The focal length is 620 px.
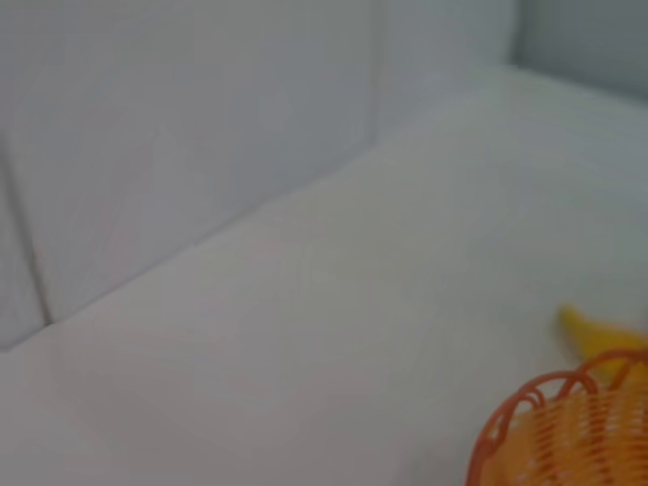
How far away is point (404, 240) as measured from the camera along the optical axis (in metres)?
0.57

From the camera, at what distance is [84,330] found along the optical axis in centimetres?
45.4

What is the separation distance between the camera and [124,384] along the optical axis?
41.3 centimetres

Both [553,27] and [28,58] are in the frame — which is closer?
[28,58]

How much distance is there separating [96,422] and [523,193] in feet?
1.54

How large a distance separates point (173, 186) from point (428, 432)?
0.890 feet

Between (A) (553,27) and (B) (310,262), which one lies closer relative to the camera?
(B) (310,262)

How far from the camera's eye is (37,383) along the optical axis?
412mm

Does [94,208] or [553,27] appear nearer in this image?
[94,208]

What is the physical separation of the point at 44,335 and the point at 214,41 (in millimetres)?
250

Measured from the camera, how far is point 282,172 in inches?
23.69

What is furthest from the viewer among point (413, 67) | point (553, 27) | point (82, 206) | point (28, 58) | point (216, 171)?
point (553, 27)

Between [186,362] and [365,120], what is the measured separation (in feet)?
1.17

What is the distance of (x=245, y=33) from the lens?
1.593 feet

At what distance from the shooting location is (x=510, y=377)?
1.424ft

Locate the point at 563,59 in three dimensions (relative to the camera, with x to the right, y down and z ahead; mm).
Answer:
(354, -269, 896)

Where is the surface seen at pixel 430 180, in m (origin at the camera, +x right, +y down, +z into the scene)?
(0.122, -0.070, 0.662)

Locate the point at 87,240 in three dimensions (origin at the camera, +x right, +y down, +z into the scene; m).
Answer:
(-0.169, -0.004, 0.456)

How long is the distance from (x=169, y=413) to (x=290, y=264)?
177mm

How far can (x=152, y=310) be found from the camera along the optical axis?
475 millimetres

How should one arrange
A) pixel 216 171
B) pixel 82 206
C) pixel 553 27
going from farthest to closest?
pixel 553 27 > pixel 216 171 > pixel 82 206

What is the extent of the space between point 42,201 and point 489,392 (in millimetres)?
326

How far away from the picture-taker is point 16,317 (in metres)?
0.44
